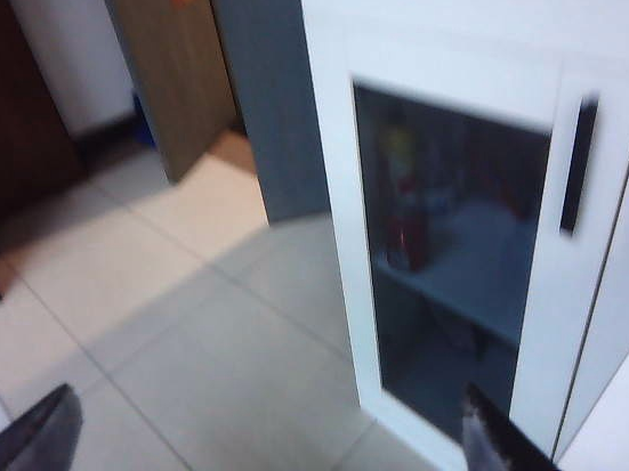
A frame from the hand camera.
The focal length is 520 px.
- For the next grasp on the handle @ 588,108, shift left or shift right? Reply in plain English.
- To line up with the handle @ 588,108, the gripper must shift right.
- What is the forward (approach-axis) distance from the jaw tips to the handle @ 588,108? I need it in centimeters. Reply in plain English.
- The approach depth from the fingertips to the handle @ 588,108 is about 35.8 cm.
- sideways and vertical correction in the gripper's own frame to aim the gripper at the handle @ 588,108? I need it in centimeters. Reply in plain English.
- To line the gripper up with the handle @ 588,108 in its own frame, it should move 23.5 cm right and 8.6 cm down.
